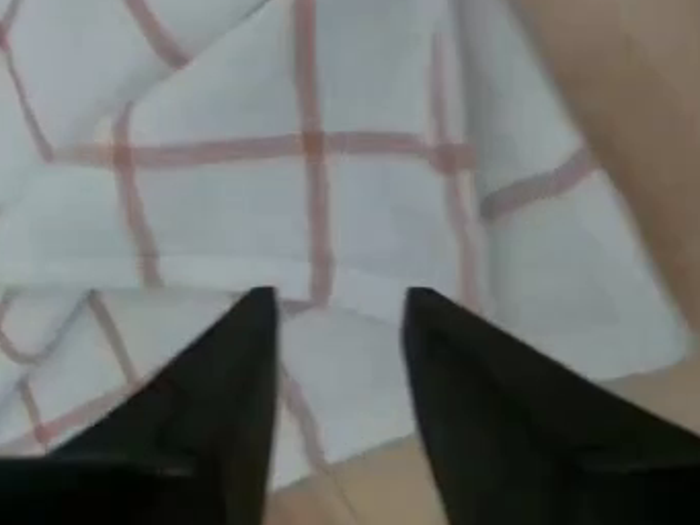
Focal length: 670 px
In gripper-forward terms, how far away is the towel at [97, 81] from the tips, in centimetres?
Around 13.1 cm forward.

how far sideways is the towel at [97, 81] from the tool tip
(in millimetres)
My estimate is 76 mm left.

